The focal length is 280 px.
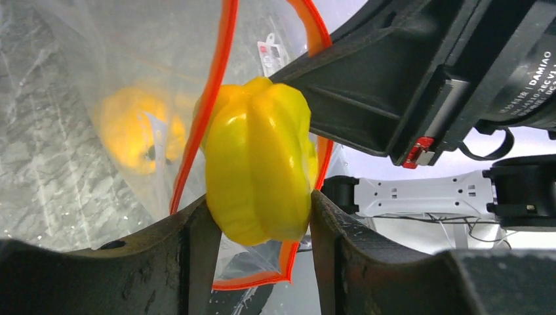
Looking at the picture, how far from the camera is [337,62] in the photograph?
0.13m

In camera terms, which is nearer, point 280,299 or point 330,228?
point 330,228

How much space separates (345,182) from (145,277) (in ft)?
1.53

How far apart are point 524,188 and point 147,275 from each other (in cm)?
45.2

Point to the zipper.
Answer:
(209, 105)

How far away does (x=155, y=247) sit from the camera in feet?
0.24

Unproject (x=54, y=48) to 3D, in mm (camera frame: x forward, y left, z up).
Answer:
(286, 228, 113)

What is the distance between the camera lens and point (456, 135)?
128 mm

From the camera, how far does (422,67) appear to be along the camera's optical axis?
4.72 inches

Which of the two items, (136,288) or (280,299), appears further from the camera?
(280,299)

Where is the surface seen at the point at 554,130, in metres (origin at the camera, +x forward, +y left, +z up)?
(0.147, -0.145, 0.015)

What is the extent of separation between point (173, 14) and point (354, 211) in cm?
42.1

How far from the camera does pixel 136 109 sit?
0.35 meters

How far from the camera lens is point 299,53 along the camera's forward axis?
0.68 metres

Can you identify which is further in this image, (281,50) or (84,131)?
(281,50)

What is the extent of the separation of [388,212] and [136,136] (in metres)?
0.39

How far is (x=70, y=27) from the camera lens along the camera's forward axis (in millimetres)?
299

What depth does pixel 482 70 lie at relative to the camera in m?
0.11
